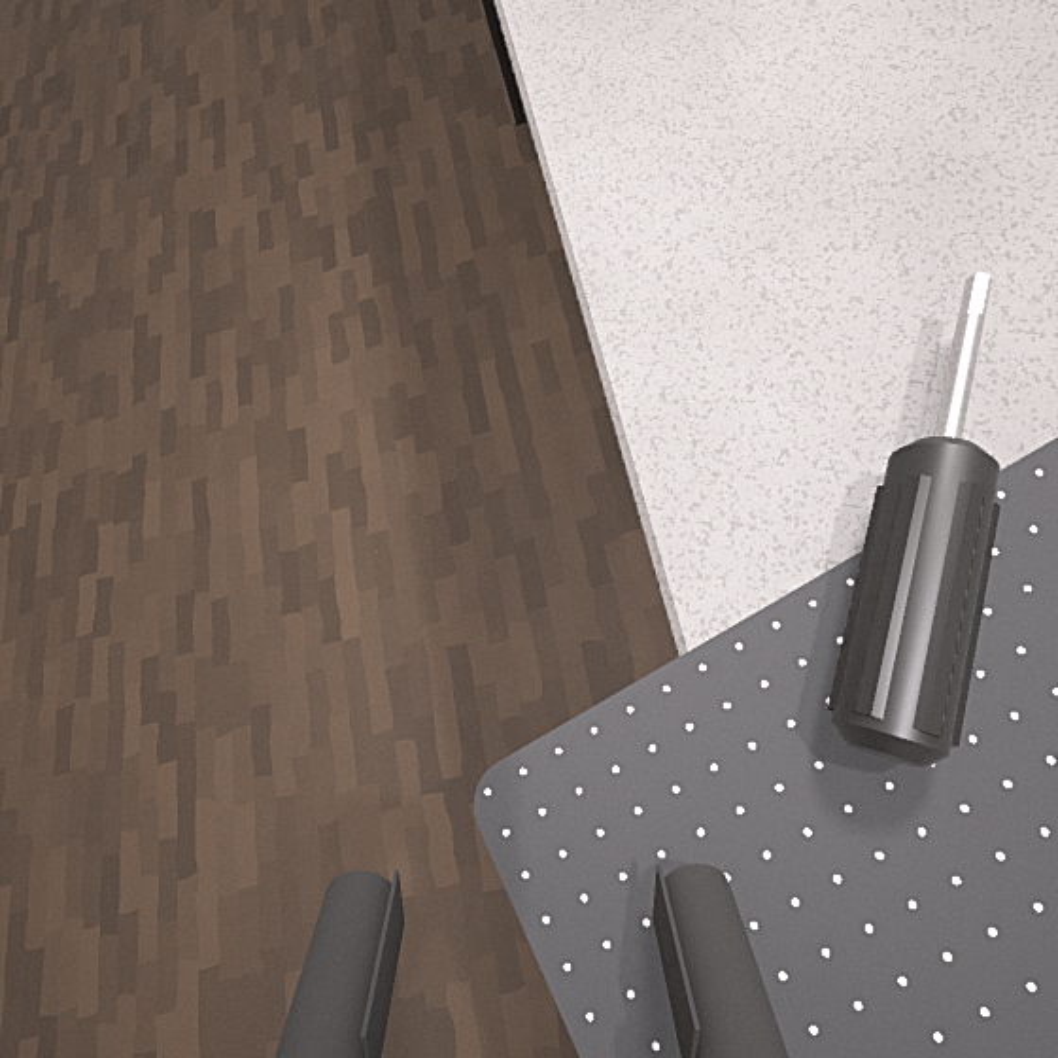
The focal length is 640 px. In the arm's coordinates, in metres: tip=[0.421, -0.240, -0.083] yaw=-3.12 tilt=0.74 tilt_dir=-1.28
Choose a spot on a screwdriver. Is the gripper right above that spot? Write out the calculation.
Screwdriver: at (922, 579)
Going straight down, the gripper lands at: (544, 878)
Gap right in the picture ≈ 0.072 m
Gap up in the picture ≈ 0.051 m
Picture right, in the arm's axes = (cos(yaw), sin(yaw)) = (cos(-3.12), sin(-3.12)) = (-1.000, -0.022)
Picture up, in the arm's axes = (-sin(yaw), cos(yaw)) = (0.022, -1.000)
Move = gap right · picture right + gap up · picture up = 0.072 · (-1.000, -0.022) + 0.051 · (0.022, -1.000) = (-0.071, -0.053) m
Target = tip + move = (0.421, -0.240) + (-0.071, -0.053) = (0.350, -0.293) m
Length of the move = √((-0.071)² + (-0.053)²) = 0.089 m
Lined up (within 0.02 m)? 0.089 ≥ 0.02, so no
